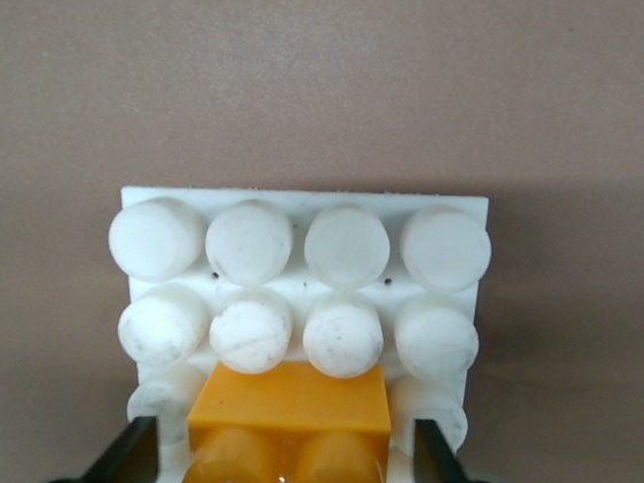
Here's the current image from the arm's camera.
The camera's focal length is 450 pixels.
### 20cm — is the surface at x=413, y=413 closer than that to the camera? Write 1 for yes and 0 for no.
1

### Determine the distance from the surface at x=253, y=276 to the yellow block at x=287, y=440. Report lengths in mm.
Roughly 52mm.

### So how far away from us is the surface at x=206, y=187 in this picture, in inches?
6.4in from the camera.

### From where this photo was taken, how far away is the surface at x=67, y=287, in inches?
The depth is 6.8in.

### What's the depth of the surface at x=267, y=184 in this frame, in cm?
Its depth is about 16.2cm.

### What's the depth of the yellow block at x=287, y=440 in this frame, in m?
Close to 0.135m.

